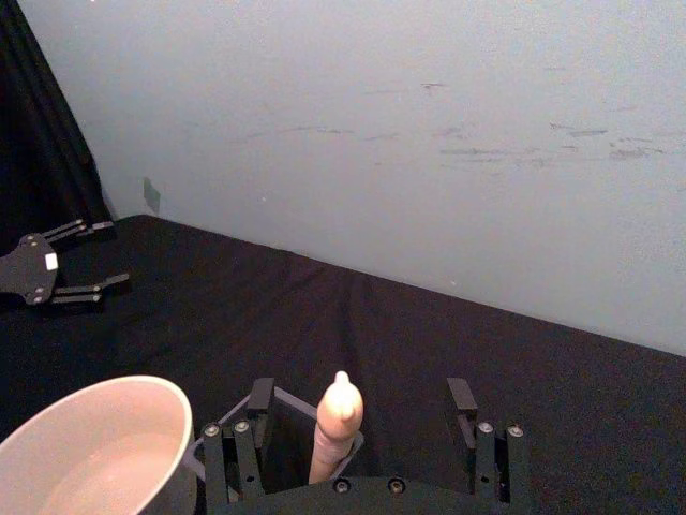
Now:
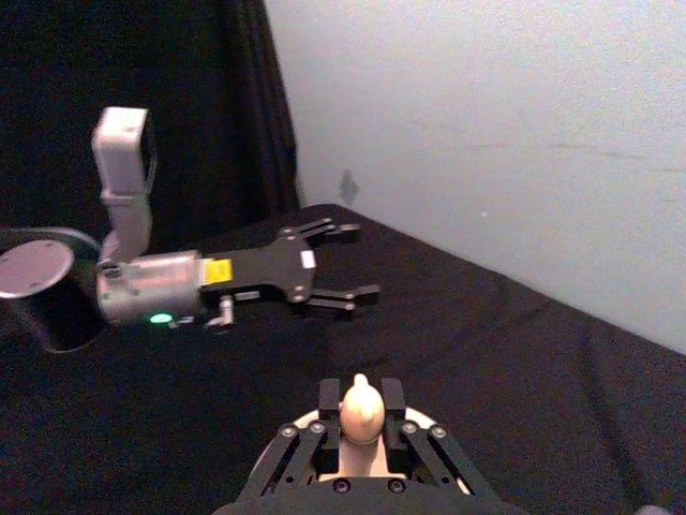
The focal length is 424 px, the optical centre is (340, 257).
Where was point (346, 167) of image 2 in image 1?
[145, 176]
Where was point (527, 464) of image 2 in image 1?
hidden
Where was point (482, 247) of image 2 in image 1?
[270, 230]
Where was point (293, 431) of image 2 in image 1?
on the gripper
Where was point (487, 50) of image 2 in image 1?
[226, 50]
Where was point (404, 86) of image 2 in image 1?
[172, 88]
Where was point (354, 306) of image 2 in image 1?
[101, 297]
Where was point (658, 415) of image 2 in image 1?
[389, 337]
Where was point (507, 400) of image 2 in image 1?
[274, 355]
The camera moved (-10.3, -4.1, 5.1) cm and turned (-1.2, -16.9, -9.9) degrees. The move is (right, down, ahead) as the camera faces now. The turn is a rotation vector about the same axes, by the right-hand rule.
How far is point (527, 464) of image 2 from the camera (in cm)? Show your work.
Same point in image 1: hidden, so can't triangulate
Estimated depth ≈ 31.3 cm
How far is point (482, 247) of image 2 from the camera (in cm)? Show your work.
Same point in image 1: (270, 230)
Lens distortion: small
With the camera's turn undone = (270, 230) rotated by (1.2, 16.9, 9.9) degrees = (402, 220)
Disparity in x = 402 - 482 = -80 px
Pixels from centre = 402 - 340 = 62 px
Depth = (focal length * move right - pixels from centre * move ahead) / disparity = (424 * (-10.3) - 62 * 5.1) / (-80) = (-4367.2 - 316.2) / (-80) = -4683.4 / (-80) = 58.5 cm
